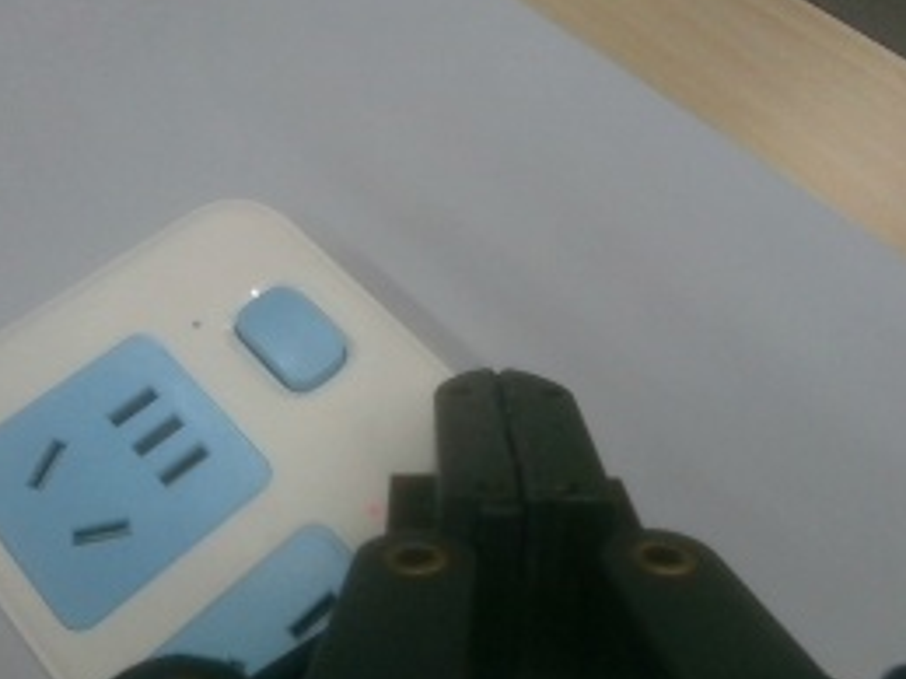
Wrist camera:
What's the camera's distance to the blue button at [288, 330] in cm?
Answer:
Roughly 12.3 cm
What would you say the width of the blue button at [288, 330] is in cm?
Answer:
Roughly 1.3 cm
